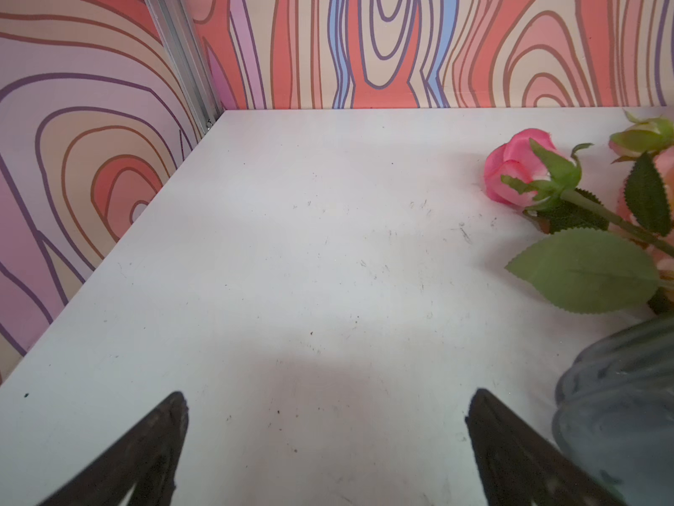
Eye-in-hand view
The camera depth at pixel (208, 85) is 41.8 centimetres.
The camera sees pixel (553, 26) at a depth of 32.7 centimetres.
Seen from the camera, pixel (90, 108) lies at a depth of 28.0 centimetres.
Depth-wise, of pixel (141, 330) and pixel (337, 155), the nearer is pixel (141, 330).
As the crow flies, pixel (90, 108) to pixel (141, 330) is 23.9 centimetres.
The direct distance between pixel (553, 26) and pixel (44, 154) works out to 54.1 centimetres.
